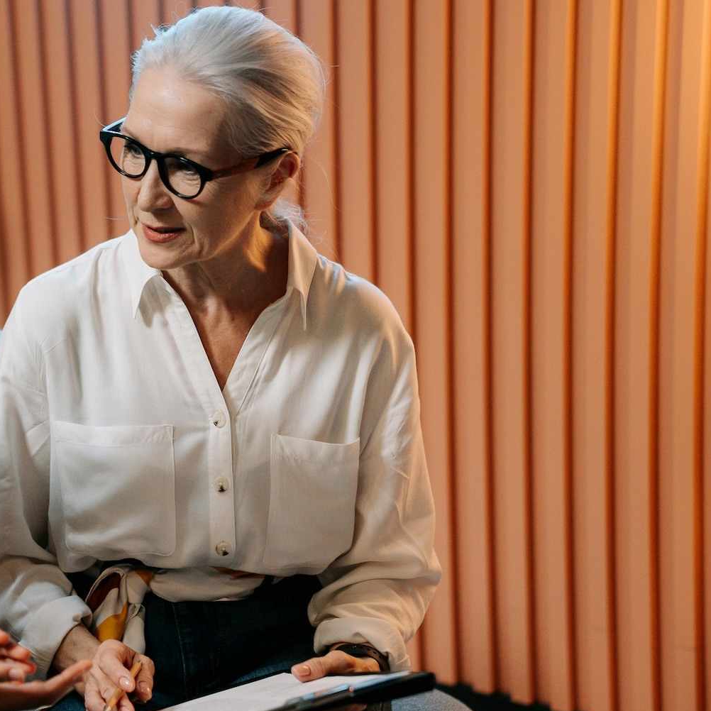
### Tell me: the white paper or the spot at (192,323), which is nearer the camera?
The white paper sits closer.

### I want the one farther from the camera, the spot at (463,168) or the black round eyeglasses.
The farther one is the spot at (463,168).

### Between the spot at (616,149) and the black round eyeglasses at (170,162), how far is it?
Looks like 0.62 m.

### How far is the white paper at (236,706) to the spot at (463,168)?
Roughly 0.87 m.

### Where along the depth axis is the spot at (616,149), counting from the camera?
Depth: 1.97 m.

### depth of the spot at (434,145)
Somewhere near 2.09 m.

